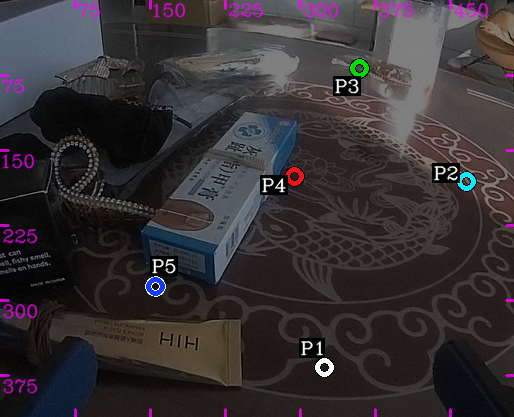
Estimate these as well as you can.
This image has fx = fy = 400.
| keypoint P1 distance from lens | 15.8 cm |
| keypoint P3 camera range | 47.3 cm |
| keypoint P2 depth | 27.7 cm |
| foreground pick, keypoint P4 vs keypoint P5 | Keypoint P5 |
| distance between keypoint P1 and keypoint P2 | 19.8 cm |
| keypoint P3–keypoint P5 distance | 39.7 cm |
